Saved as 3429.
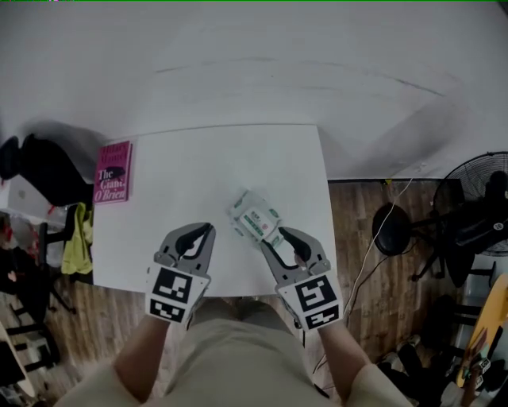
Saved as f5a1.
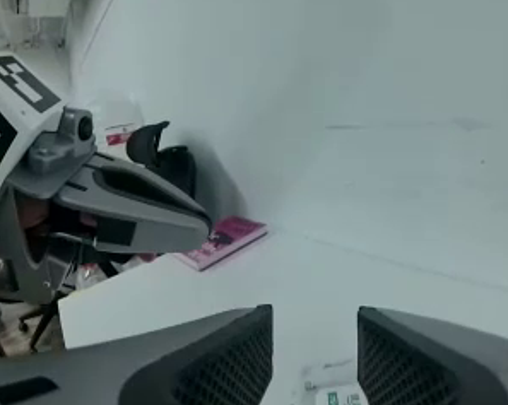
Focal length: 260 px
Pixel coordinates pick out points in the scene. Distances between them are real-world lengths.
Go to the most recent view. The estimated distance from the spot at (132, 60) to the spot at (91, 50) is 65.5 inches.
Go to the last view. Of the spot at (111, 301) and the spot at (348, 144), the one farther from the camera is the spot at (111, 301).
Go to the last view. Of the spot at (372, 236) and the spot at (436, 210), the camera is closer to the spot at (436, 210).
